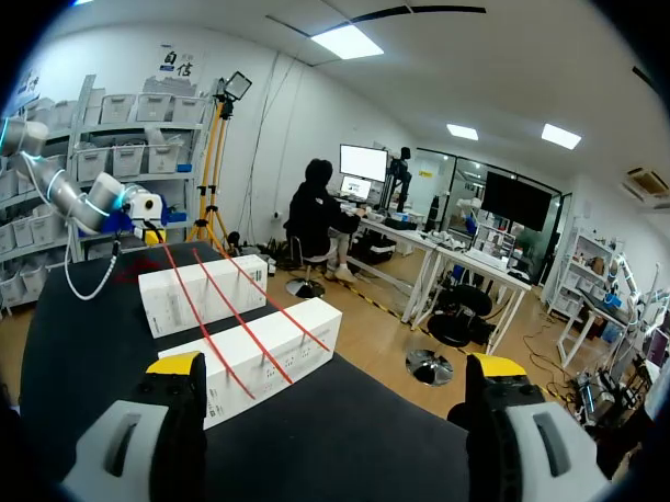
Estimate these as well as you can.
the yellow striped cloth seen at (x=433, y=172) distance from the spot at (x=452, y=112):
Not in view
boxes visible:
Yes
